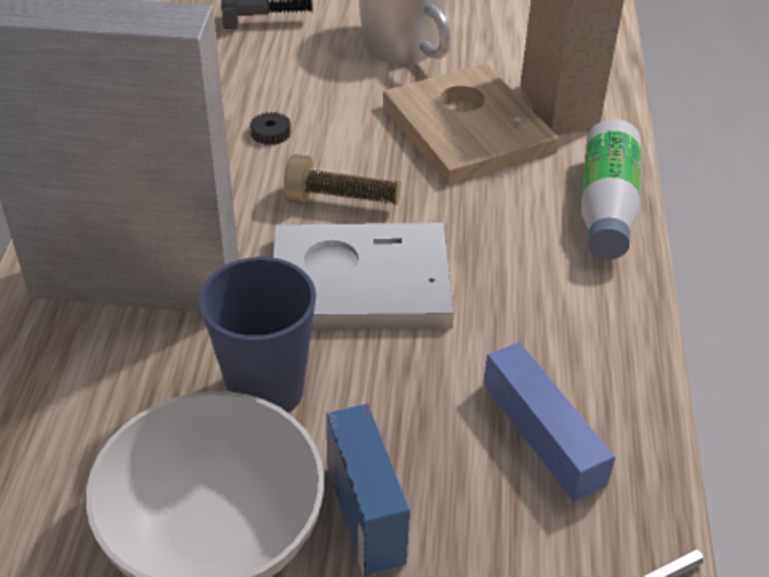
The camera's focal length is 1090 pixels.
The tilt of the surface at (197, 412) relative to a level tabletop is 72°.
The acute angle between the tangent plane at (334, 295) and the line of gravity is 90°.
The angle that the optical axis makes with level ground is 45°.
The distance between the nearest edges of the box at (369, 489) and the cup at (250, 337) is 4 cm.
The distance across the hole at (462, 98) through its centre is 4 cm.
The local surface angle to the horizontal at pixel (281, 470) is 46°.
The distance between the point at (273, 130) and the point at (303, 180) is 9 cm.
